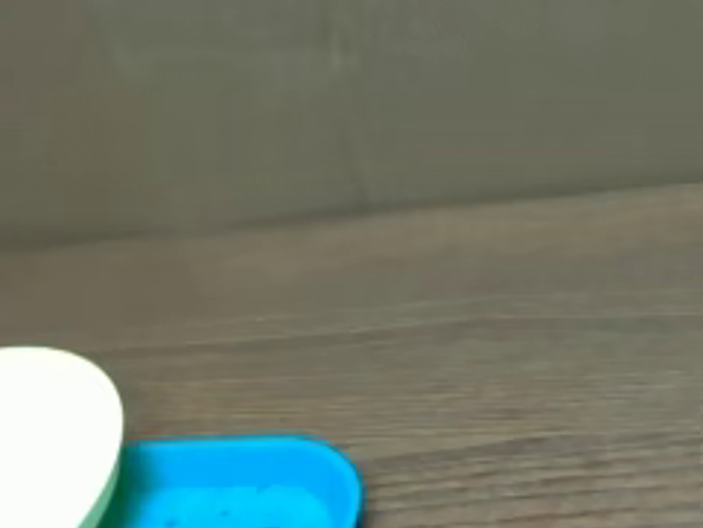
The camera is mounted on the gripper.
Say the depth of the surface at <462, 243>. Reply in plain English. The distance from the camera to the surface at <462, 243> is 0.589 meters.
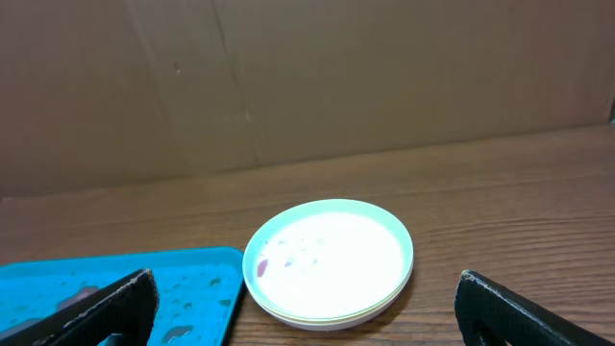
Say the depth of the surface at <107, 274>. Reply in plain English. The distance from the camera to the surface at <107, 274> is 0.415 meters.
